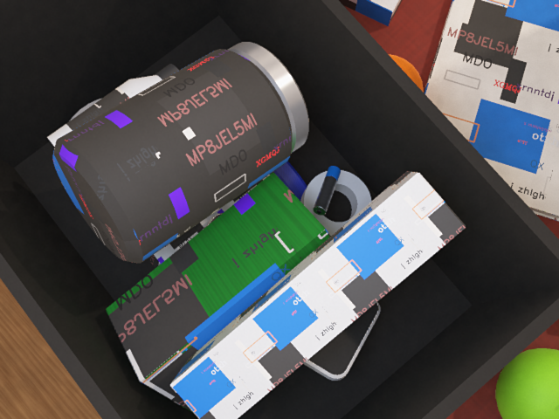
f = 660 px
Is the box at (317, 299) in excess of 50 centimeters from the lens? Yes or no? no
Where along the depth axis is the jar at (182, 148), counting from the camera? Use centimeters. Relative to the camera, the jar at (182, 148) sits at a depth of 36.2 centimeters.
Report the depth value at the battery at (327, 190). Use centimeters. The range from the camera to the battery at (327, 190) is 50.8 centimeters.
What's the distance between the box at (317, 299) and the battery at (327, 190)? Use centimeters. Straight-line distance, the box at (317, 299) to the battery at (327, 190): 15.8 centimeters.
For this image, determine the depth of the spot at pixel (335, 235). Use centimeters. Along the camera's viewing axis, the spot at pixel (335, 235) is 39.6 centimeters out.
How far apart, point to point, are the jar at (182, 148) and the spot at pixel (335, 235)? Use centimeters. The jar at (182, 148) and the spot at pixel (335, 235) are 10.6 centimeters apart.
What's the camera's distance to the spot at pixel (431, 190)? Use centimeters. The spot at pixel (431, 190) lies at roughly 35.6 centimeters from the camera.
